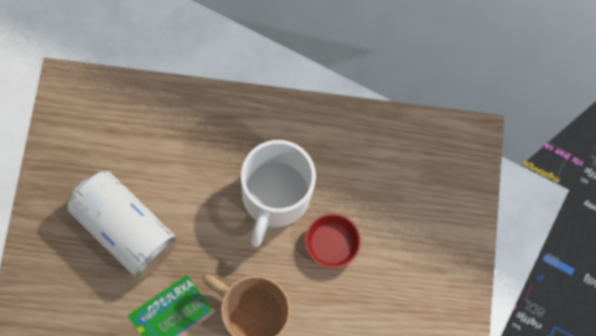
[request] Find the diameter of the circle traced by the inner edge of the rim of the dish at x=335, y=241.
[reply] 2.4 inches
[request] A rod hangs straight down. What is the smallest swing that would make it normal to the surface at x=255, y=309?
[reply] 0 degrees
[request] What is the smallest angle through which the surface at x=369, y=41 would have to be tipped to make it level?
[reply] 90 degrees
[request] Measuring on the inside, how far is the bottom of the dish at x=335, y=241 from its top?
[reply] 0.8 inches
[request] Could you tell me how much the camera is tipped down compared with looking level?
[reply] 74 degrees
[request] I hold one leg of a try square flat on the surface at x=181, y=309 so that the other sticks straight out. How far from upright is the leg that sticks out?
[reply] 0 degrees
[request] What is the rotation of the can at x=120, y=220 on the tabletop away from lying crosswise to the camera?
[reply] 43 degrees
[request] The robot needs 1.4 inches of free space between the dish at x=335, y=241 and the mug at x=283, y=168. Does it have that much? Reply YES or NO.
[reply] NO
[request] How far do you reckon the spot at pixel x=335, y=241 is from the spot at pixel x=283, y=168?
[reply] 4.3 inches
